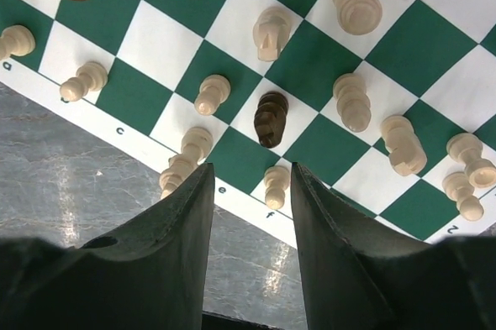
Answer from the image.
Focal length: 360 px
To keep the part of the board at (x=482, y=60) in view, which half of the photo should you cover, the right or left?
left
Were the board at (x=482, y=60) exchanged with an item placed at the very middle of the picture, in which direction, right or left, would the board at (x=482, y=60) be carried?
left
